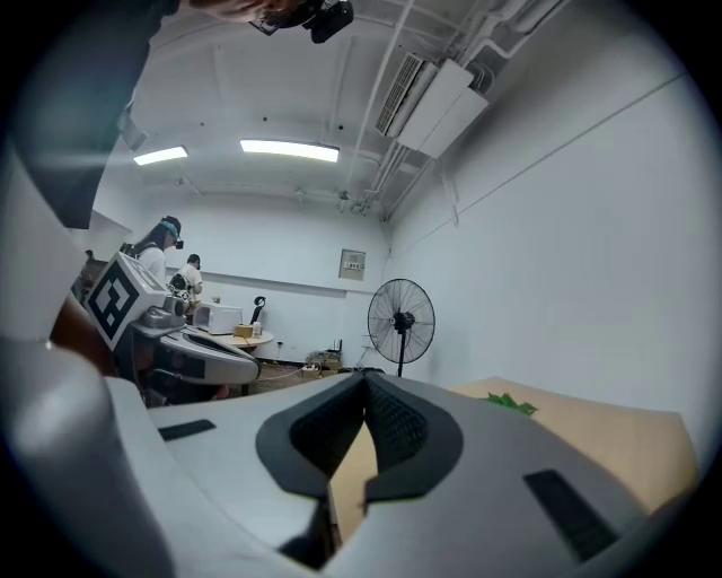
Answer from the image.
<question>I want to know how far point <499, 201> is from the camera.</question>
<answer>Point <499, 201> sits about 1013mm away.</answer>
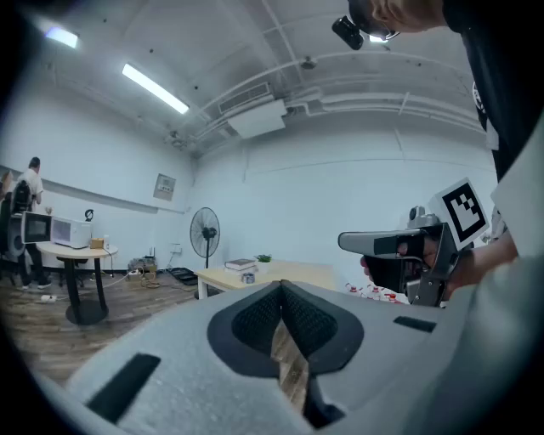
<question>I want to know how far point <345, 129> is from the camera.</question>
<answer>Point <345, 129> sits about 1621mm away.</answer>
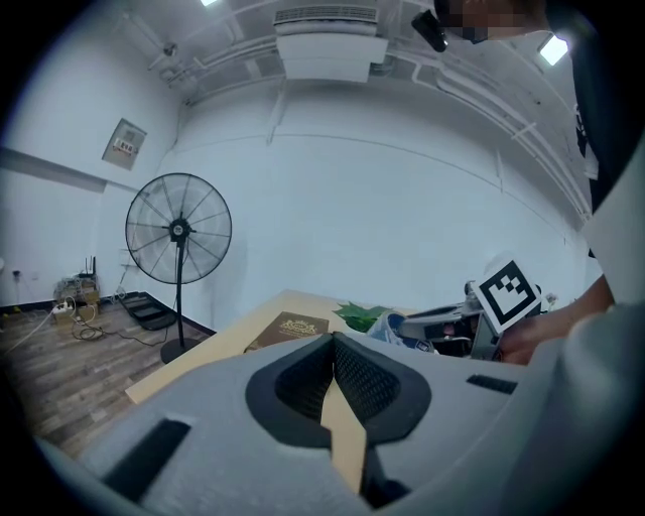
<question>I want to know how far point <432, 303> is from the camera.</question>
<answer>Point <432, 303> sits about 1097mm away.</answer>
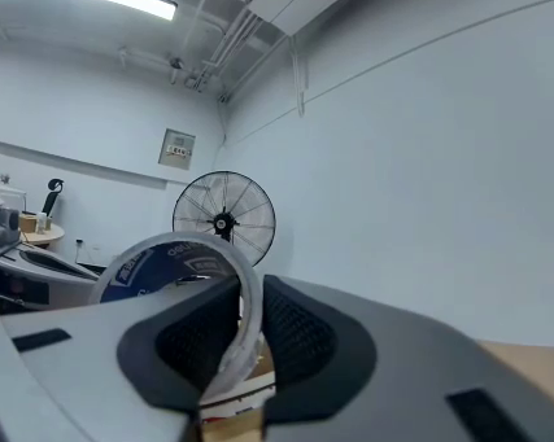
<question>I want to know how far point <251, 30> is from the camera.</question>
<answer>Point <251, 30> sits about 1456mm away.</answer>
